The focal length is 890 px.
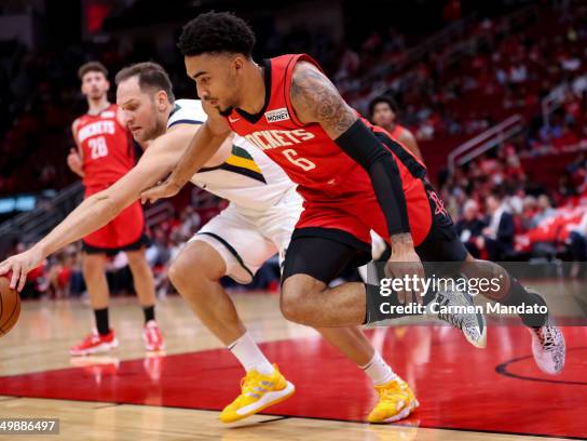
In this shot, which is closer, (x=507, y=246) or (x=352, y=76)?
(x=507, y=246)

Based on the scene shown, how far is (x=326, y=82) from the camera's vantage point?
3391 mm

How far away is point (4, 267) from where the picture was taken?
328 centimetres

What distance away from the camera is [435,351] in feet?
19.9

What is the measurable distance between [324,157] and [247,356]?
3.91ft

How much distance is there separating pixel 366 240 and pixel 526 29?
706 inches

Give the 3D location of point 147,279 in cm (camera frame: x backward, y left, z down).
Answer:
(-728, 120, 48)

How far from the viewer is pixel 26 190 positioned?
956 inches

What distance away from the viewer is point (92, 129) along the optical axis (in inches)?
291

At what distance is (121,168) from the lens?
7324mm

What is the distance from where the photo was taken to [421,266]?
313cm

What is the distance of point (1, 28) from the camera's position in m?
29.3

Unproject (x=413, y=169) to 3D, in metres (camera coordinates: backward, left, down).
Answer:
(-3.77, -0.51, -0.22)

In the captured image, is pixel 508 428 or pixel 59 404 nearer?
pixel 508 428

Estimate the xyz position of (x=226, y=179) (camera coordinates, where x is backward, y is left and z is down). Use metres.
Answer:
(-4.49, 0.34, -0.20)

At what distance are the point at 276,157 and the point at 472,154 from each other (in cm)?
1360

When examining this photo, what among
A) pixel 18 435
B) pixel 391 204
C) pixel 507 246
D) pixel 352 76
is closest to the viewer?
pixel 391 204

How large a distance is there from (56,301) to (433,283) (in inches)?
557

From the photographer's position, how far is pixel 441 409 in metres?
3.96

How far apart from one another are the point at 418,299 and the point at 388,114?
462 centimetres

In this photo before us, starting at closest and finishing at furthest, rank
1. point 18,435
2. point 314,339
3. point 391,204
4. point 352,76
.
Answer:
point 391,204
point 18,435
point 314,339
point 352,76

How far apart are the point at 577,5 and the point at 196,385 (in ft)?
55.7

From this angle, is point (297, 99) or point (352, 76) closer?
point (297, 99)
